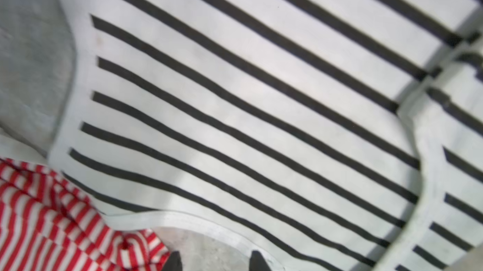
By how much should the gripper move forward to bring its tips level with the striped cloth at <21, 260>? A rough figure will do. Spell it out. Fifty-one millimetres.
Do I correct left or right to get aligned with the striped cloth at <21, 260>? Left.
